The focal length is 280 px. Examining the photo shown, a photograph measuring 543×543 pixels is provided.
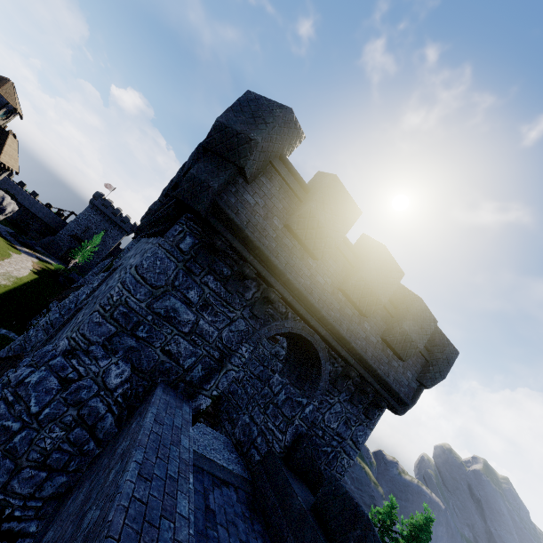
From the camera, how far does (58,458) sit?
537cm

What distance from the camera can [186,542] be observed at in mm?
2937

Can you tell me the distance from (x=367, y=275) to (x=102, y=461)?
7.25 meters

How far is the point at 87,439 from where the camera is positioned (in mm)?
5789

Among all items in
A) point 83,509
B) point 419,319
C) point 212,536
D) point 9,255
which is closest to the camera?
point 83,509

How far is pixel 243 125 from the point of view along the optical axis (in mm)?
6370

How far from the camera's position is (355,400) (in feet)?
31.2

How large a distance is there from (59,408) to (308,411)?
20.9 ft

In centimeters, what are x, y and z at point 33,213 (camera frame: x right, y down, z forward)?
(-5302, -1290, 6264)

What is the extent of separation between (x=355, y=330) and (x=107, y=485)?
707 cm

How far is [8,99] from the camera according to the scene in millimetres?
33906

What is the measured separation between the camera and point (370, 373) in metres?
9.41

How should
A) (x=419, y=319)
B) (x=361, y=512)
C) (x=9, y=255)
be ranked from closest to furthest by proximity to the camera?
(x=361, y=512)
(x=419, y=319)
(x=9, y=255)

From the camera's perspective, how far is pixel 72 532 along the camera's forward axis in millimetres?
3241

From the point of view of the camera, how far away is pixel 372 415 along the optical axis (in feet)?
32.8

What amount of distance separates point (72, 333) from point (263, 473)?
6282 mm

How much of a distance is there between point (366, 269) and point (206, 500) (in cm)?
663

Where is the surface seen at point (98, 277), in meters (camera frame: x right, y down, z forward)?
(-14.00, 0.49, 22.81)

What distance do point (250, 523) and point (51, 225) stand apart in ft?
256

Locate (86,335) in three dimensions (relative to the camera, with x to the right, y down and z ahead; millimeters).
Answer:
(-3910, 1351, 5966)

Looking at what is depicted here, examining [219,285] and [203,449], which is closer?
[219,285]

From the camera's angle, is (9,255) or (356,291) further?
(9,255)

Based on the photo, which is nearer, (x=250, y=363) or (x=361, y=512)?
(x=361, y=512)
